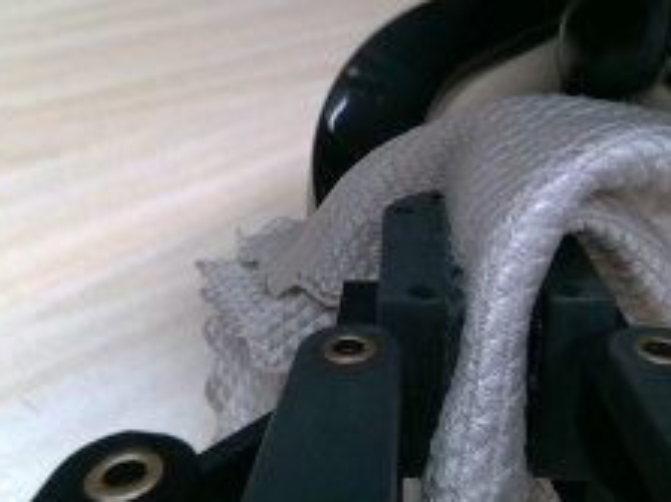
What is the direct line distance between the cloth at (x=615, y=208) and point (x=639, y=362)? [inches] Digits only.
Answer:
1.6
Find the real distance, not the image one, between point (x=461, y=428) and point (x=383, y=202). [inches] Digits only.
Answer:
2.8
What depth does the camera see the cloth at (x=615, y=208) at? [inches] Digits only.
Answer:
4.0
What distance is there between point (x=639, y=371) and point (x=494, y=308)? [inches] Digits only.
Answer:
0.8
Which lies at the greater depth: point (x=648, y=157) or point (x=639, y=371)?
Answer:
point (x=648, y=157)
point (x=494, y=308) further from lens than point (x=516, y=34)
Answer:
No.
